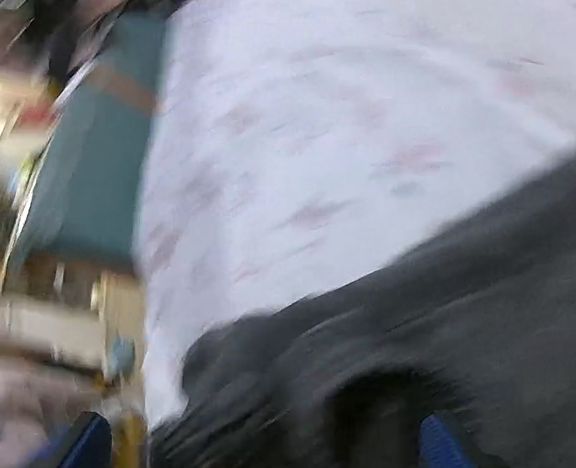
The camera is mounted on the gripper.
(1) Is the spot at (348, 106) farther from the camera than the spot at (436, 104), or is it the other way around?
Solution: the spot at (348, 106)
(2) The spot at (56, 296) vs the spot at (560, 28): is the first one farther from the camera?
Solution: yep
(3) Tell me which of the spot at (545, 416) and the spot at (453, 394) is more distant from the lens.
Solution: the spot at (453, 394)
